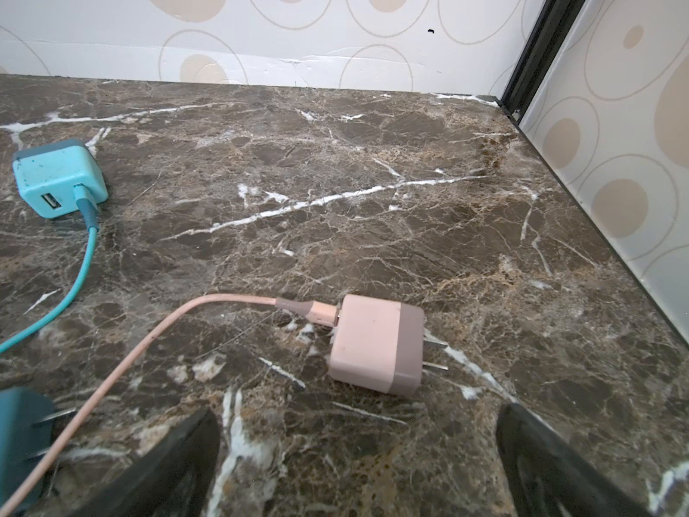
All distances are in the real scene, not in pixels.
[INFO] d(the spot at (x=262, y=166), the spot at (x=581, y=138)): 36.5 cm
[INFO] true distance the spot at (x=377, y=129) to the spot at (x=450, y=91): 17.9 cm
[INFO] far object the spot at (x=136, y=385) vs the spot at (x=262, y=166): the spot at (x=262, y=166)
[INFO] the spot at (x=581, y=138) range from camera: 32.8 cm
[INFO] lens-to-spot at (x=337, y=285) distance: 19.6 cm
[INFO] farther item, the spot at (x=262, y=306) vs the spot at (x=450, y=91): the spot at (x=450, y=91)
[INFO] the spot at (x=377, y=129) depth estimate: 30.9 cm
